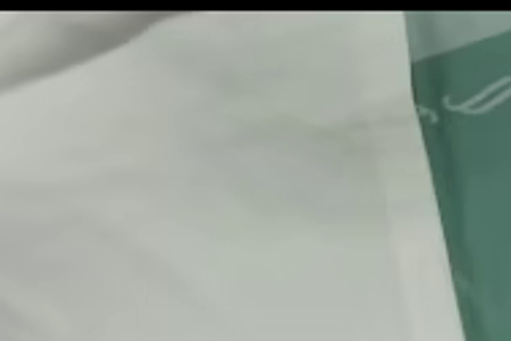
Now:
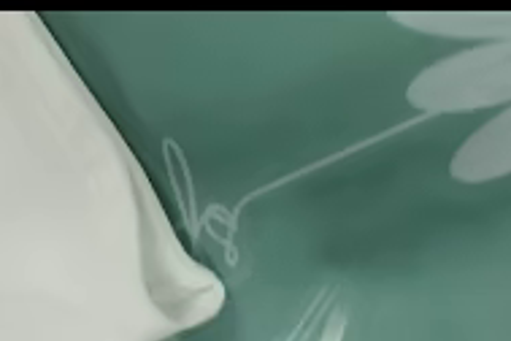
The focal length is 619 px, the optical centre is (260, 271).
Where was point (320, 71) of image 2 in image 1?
out of view
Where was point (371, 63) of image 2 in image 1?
out of view
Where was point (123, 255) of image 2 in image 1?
out of view
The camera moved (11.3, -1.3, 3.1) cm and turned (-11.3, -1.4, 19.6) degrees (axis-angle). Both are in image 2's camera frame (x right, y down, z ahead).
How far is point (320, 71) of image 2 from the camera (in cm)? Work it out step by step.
In image 1: out of view, so can't triangulate
Estimated depth ≈ 16.8 cm
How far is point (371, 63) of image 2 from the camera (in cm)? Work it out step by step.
In image 1: out of view, so can't triangulate
Estimated depth ≈ 16.1 cm
